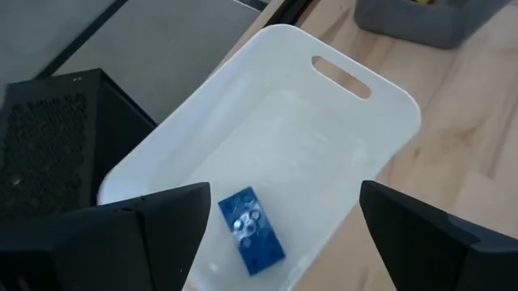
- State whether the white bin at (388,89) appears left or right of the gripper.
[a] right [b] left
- a
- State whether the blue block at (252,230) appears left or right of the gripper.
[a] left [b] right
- a
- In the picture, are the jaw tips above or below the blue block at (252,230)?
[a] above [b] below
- a
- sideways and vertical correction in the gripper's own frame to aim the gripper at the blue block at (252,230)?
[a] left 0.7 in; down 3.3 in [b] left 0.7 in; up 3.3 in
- a
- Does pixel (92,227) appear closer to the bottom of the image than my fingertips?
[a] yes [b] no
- a
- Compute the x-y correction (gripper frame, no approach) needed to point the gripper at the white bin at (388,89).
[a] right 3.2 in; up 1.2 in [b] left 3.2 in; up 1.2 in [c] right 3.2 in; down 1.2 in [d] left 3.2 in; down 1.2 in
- a
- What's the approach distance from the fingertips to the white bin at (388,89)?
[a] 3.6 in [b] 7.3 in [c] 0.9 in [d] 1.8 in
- a
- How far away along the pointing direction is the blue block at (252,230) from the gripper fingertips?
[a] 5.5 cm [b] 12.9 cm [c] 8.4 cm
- c
